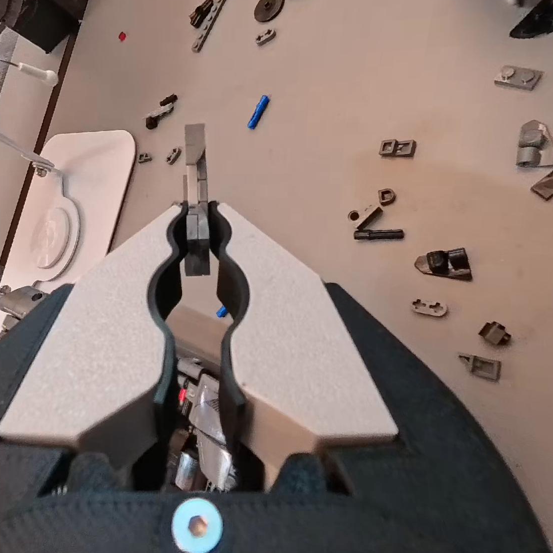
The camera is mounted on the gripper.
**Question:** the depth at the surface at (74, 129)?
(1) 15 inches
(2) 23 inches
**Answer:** 1

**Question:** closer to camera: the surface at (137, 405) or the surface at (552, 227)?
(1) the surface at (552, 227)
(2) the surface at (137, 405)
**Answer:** 2

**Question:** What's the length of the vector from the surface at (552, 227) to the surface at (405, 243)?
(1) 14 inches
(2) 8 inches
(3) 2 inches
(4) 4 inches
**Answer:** 3

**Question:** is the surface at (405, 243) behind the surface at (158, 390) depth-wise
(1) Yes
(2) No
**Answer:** 1

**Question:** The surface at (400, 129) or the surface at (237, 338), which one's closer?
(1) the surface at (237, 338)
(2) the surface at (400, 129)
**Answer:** 1

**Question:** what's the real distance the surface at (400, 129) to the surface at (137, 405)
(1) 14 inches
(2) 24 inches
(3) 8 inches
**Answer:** 3

